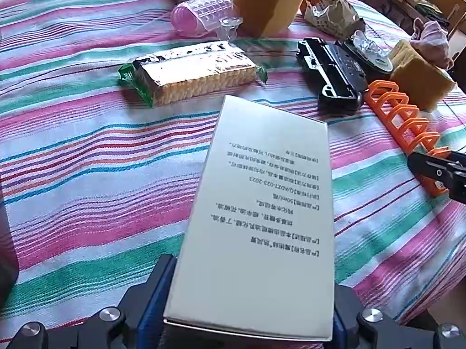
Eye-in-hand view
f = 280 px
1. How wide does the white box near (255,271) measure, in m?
Around 0.052 meters
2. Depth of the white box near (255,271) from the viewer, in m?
Around 0.085 meters
